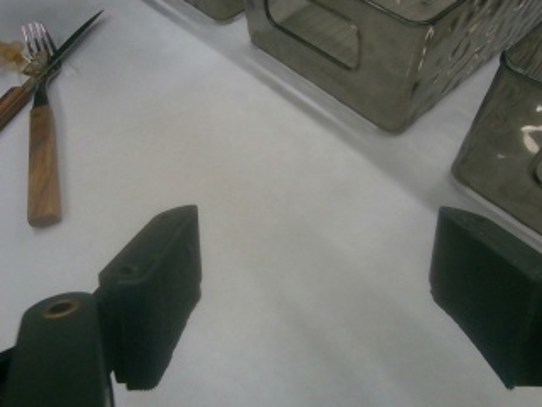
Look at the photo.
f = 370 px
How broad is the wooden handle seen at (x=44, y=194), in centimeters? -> 1.6 centimeters wide.
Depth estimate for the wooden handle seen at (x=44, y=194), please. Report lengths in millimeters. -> The camera is 219 millimeters from the wooden handle seen at (x=44, y=194).
